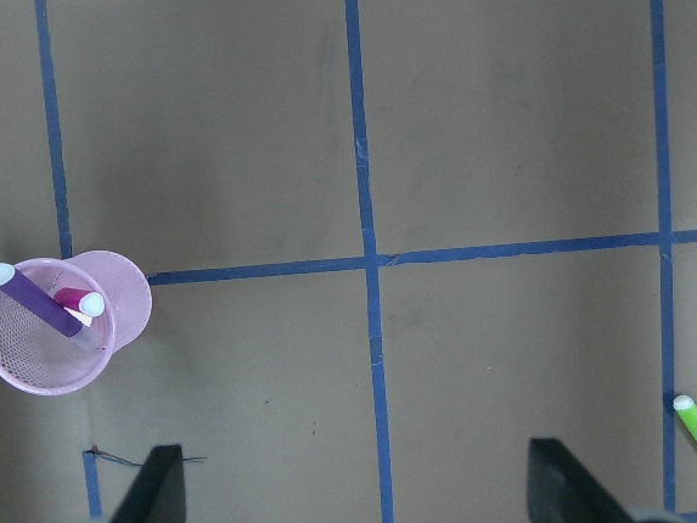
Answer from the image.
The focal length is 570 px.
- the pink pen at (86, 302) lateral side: left
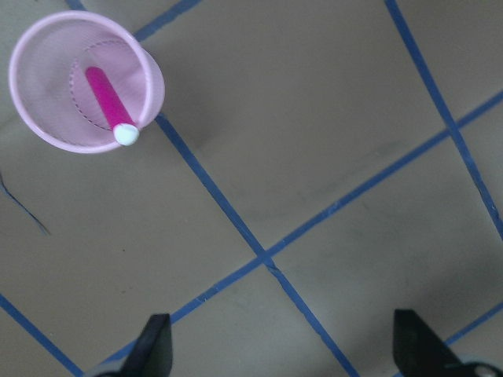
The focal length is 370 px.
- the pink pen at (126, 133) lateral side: left
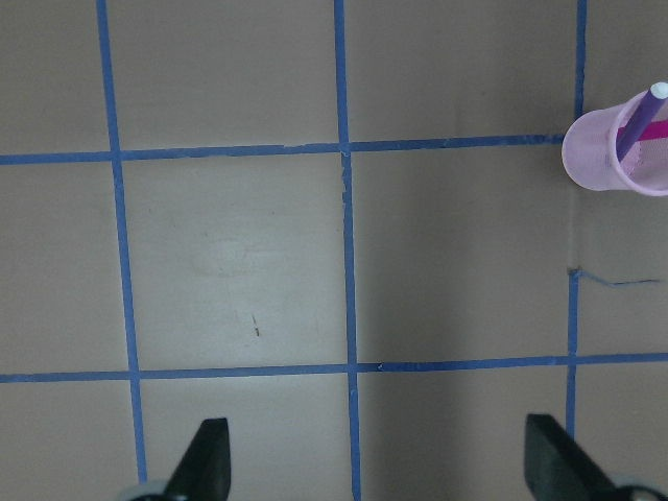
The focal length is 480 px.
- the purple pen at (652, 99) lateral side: right
